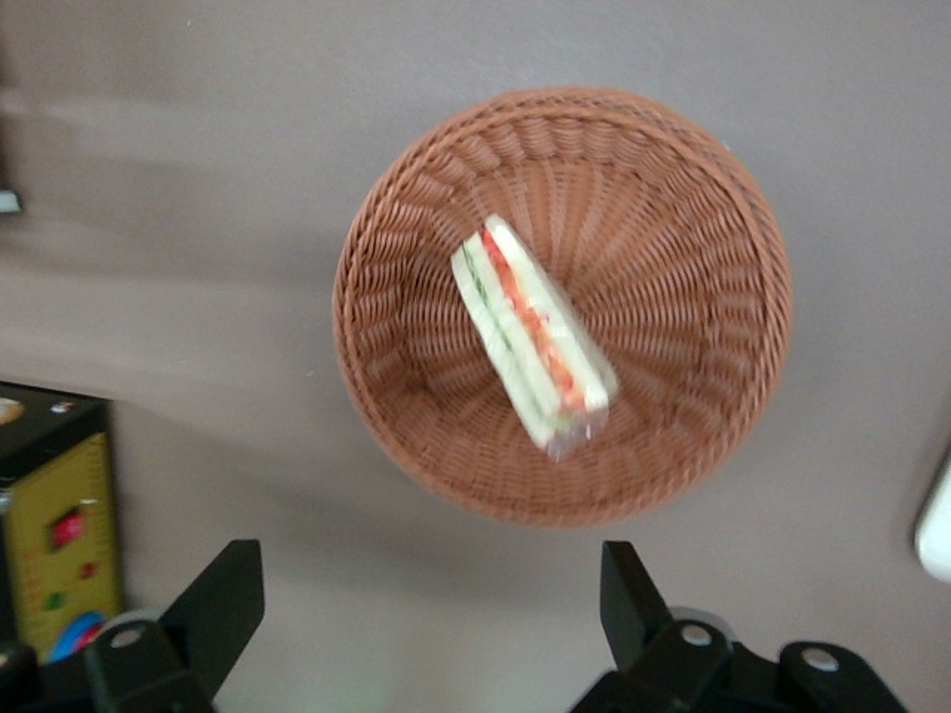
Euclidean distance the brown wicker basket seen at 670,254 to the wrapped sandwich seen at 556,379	14.0 centimeters
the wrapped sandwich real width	5.7 centimeters
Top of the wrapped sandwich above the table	12.9 centimeters
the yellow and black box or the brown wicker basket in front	the brown wicker basket
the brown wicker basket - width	28.8 centimeters
